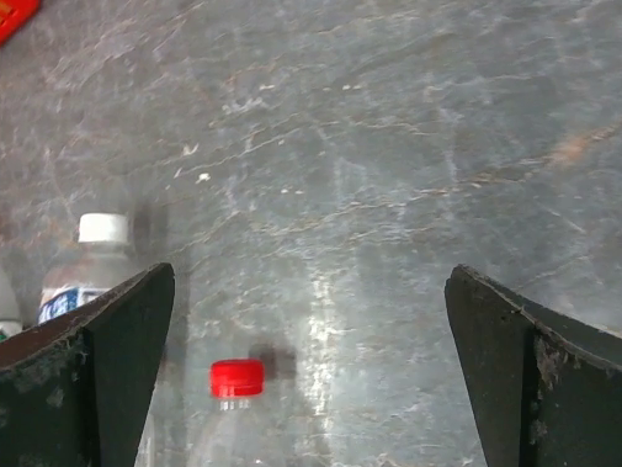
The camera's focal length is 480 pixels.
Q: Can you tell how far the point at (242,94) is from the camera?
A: 13.1 inches
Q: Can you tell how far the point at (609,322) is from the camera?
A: 9.5 inches
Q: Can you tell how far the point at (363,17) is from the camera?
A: 11.9 inches
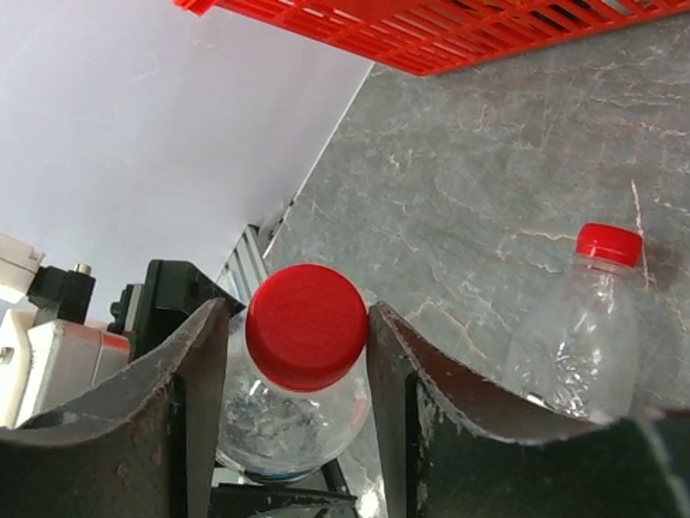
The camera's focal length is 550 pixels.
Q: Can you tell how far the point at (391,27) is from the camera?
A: 16.5 inches
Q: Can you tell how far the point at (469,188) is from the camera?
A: 17.8 inches
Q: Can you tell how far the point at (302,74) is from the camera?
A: 26.4 inches
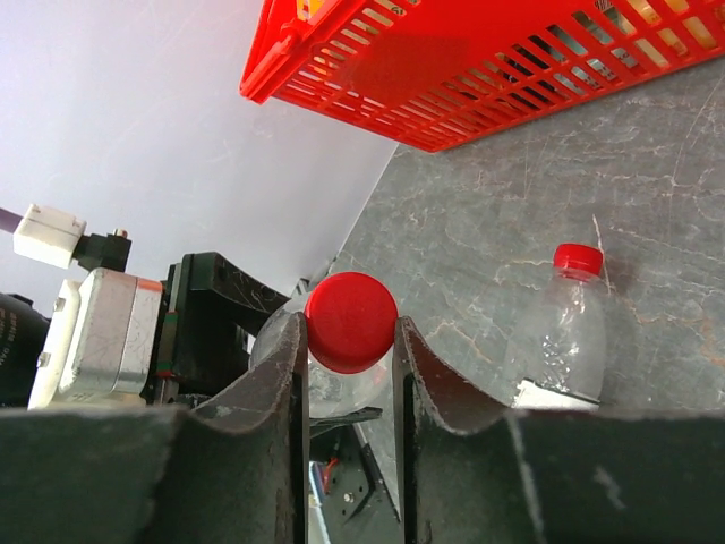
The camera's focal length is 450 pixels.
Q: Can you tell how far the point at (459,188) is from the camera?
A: 19.5 inches
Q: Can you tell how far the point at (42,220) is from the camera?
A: 6.1 inches
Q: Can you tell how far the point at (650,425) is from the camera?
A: 1.3 inches
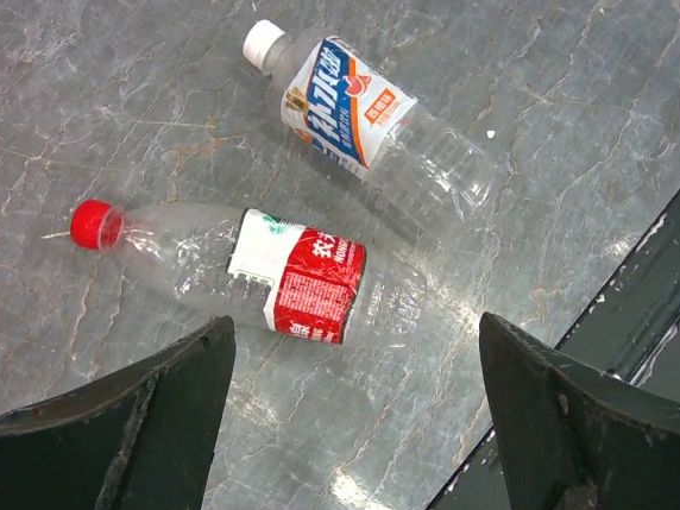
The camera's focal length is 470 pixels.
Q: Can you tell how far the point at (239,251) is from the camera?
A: 11.6 inches
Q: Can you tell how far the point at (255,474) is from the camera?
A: 12.7 inches
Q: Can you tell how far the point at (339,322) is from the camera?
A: 11.5 inches
